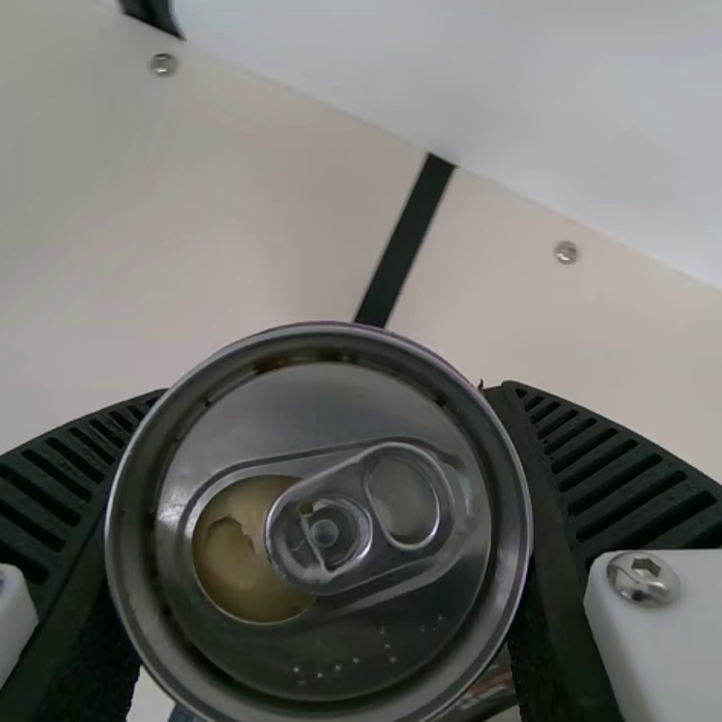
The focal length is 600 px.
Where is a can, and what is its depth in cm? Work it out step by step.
Location: (389, 532)
Opposite edges: (107, 525), (529, 525)
Size in the image = 529 - 107 = 422 px
Real size ~ 5.4 cm
Distance from the camera = focal length * real size / size in the image = 600 * 5.4 / 422 = 7.7 cm
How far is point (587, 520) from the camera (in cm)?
8.0
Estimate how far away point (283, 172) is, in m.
0.334
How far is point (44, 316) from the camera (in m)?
0.313
